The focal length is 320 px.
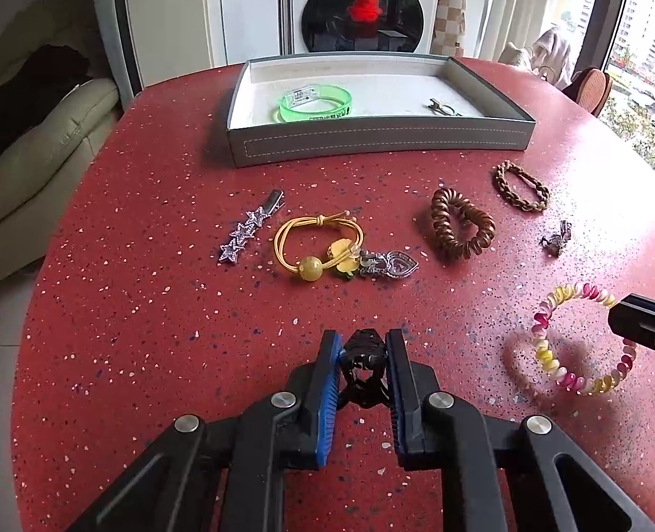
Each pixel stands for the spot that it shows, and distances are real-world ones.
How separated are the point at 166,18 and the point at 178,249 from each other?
0.946 m

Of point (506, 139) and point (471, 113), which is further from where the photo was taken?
point (471, 113)

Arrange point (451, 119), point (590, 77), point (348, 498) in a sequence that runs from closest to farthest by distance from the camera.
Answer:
point (348, 498), point (451, 119), point (590, 77)

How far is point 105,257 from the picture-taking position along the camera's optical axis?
7.89 inches

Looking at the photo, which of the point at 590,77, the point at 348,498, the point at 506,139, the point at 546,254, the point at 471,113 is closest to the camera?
the point at 348,498

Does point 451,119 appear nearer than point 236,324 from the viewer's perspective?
No

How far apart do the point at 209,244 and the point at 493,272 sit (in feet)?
0.606

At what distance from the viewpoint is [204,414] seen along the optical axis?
5.39 inches

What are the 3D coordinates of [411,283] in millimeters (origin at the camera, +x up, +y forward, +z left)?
(-10, 179, -48)

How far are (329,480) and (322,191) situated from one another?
0.186m

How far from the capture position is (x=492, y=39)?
93.1 cm

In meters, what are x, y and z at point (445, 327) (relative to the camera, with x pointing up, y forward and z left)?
(-0.034, 0.161, -0.063)

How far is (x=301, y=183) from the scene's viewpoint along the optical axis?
0.236 metres

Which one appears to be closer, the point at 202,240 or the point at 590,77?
the point at 202,240

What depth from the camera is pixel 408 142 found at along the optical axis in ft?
0.830

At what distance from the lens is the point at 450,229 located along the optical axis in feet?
0.625

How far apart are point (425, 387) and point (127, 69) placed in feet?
3.884

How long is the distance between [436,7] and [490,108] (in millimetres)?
1134

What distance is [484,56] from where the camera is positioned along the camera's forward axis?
101.2cm

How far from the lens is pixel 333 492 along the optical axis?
0.114 metres

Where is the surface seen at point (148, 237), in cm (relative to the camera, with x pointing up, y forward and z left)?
(2.0, 21.0, 13.4)

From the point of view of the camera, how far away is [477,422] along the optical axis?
0.206ft

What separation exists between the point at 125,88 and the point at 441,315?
1181 millimetres
